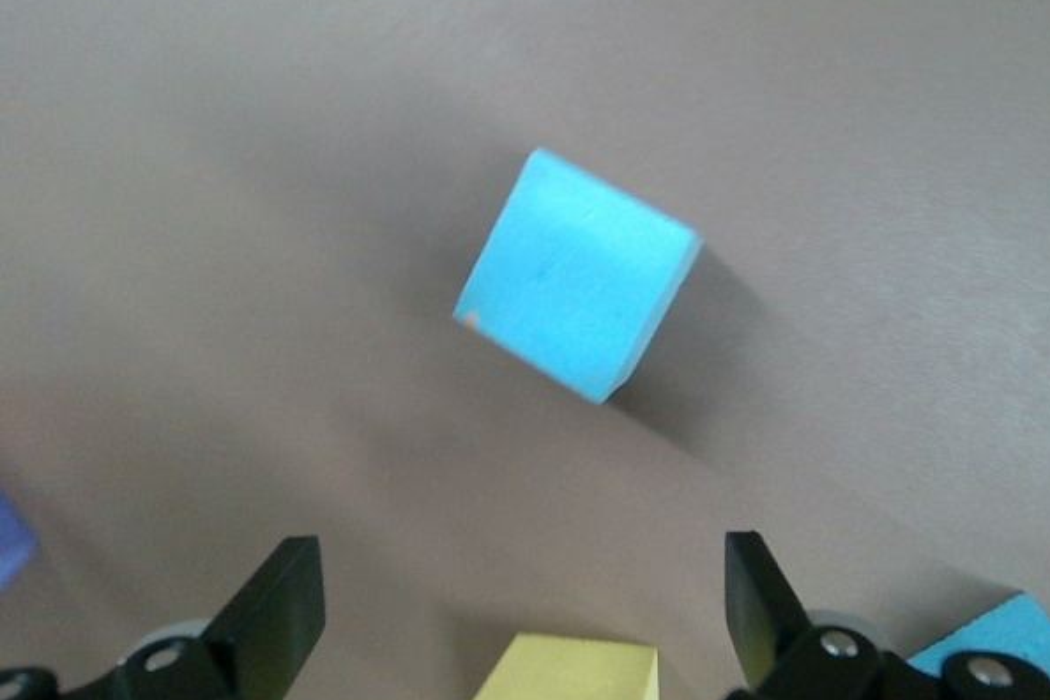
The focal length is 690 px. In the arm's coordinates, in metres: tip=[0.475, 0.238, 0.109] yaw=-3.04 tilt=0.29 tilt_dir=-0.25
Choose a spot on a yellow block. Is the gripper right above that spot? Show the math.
Yellow block: at (561, 677)
Where the gripper would land: (615, 439)
Error right in the image ≈ -0.015 m
Error up in the image ≈ -0.083 m
Image right, in the arm's axes = (cos(yaw), sin(yaw)) = (cos(-3.04), sin(-3.04)) = (-0.995, -0.101)
Image up, in the arm's axes = (-sin(yaw), cos(yaw)) = (0.101, -0.995)
Move = error right * image right + error up * image up = -0.015 * (-0.995, -0.101) + (-0.083) * (0.101, -0.995) = (0.007, 0.084) m
New position = tip + move = (0.475, 0.238) + (0.007, 0.084) = (0.482, 0.322) m
Length of the move = sqrt(0.007^2 + 0.084^2) = 0.084 m
Lined up (within 0.02 m)? 0.084 >= 0.02, so no
